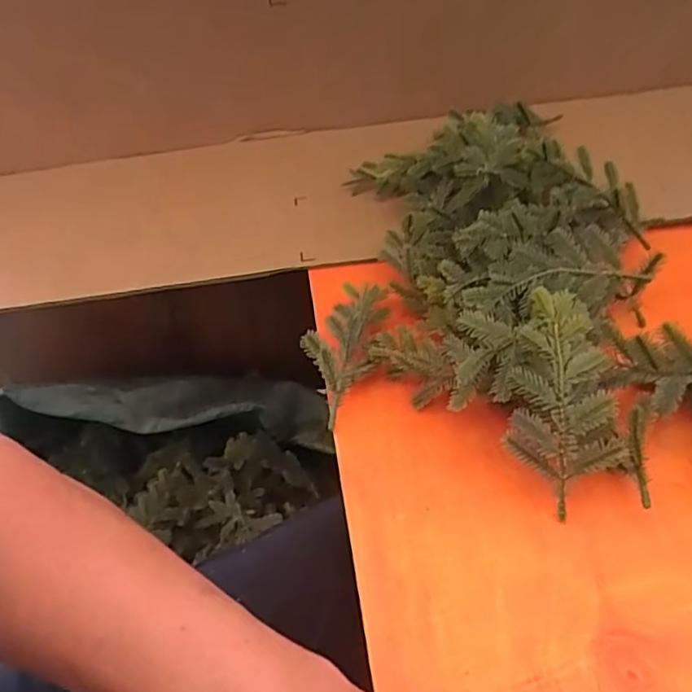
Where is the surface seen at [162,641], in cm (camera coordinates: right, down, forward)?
(-7.1, 11.5, 24.0)

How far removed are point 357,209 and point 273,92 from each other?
0.191 meters

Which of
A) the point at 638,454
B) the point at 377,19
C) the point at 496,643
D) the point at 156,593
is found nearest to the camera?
the point at 156,593

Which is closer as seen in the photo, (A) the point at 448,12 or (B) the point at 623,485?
(B) the point at 623,485

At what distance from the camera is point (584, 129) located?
615mm

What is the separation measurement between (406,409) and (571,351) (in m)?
0.107

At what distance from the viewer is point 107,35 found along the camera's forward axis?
41.1 cm

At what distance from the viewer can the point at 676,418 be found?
371mm

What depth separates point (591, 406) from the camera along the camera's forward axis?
1.048ft

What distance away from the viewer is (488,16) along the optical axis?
643 mm

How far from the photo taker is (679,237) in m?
0.495

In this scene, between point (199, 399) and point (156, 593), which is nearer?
point (156, 593)

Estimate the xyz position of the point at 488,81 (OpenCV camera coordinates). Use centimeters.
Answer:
(17.3, -32.2, 75.0)

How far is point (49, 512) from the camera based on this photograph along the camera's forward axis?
27.5 cm

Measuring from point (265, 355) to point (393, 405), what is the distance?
45.1 centimetres

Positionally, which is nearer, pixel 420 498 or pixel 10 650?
pixel 10 650

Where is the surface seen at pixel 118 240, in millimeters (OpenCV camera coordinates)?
(-241, -112, 654)

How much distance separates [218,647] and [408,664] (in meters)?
0.093

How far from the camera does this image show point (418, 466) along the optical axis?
0.360m

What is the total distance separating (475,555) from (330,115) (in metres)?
0.615

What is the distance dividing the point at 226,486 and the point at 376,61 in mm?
505

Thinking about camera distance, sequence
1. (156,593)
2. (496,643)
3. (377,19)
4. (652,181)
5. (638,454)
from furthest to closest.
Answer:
1. (652,181)
2. (377,19)
3. (638,454)
4. (496,643)
5. (156,593)

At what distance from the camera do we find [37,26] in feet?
1.430
